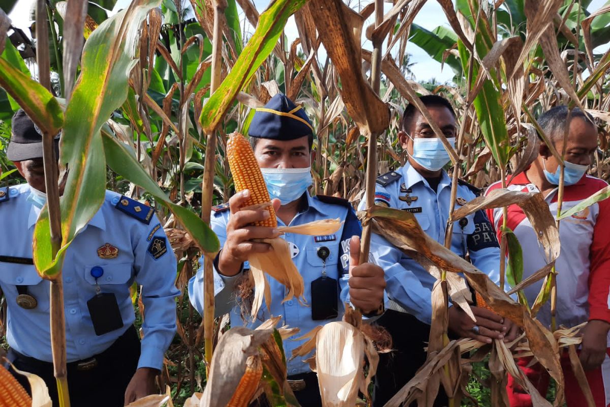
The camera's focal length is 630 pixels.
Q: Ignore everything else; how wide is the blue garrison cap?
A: 0.15 meters.
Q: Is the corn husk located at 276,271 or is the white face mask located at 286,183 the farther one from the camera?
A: The white face mask.
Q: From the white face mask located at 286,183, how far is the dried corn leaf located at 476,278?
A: 0.59 meters.
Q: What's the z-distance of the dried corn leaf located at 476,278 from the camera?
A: 1.31 meters.
